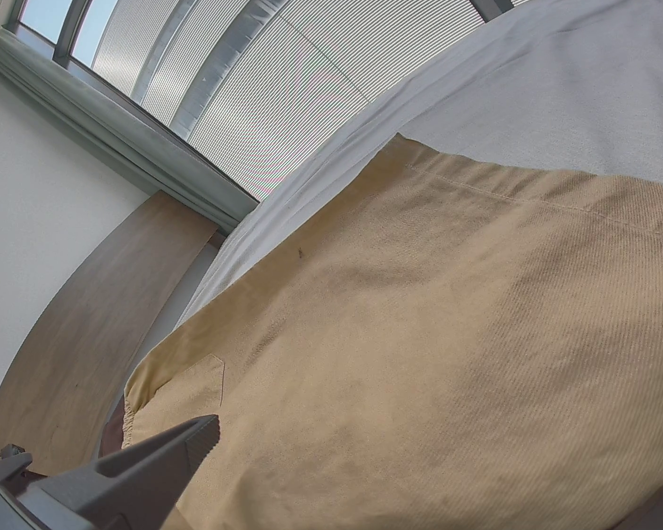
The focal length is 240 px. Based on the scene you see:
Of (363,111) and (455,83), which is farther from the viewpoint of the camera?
(363,111)

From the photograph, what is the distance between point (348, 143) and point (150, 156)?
41.67 inches

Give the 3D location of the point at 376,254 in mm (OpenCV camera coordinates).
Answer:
(28, -7, 151)

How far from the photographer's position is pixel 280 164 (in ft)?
3.745

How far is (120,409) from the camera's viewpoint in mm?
350

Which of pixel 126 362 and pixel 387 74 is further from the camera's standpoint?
pixel 387 74

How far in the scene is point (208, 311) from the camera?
9.50 inches

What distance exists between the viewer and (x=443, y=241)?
11.2cm

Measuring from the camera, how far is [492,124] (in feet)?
0.510

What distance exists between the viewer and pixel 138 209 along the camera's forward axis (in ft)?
3.300

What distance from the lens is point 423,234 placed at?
0.128m

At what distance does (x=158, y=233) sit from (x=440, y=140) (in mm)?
1242

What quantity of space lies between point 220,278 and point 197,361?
416mm

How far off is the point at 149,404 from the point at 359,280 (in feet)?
0.956

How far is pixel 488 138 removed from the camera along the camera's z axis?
14.8 centimetres

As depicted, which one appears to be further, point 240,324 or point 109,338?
point 109,338

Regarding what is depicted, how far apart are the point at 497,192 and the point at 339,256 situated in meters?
0.114

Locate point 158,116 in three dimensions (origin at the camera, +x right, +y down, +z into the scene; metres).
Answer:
(-0.889, -0.796, 1.017)

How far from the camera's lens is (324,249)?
207 mm

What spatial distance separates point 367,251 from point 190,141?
1348 mm

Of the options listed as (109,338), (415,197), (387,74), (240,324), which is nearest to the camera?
(415,197)

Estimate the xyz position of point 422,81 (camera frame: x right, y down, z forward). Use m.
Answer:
(0.187, -0.388, 0.436)

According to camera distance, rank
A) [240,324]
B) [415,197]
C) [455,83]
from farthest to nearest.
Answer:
[455,83]
[240,324]
[415,197]
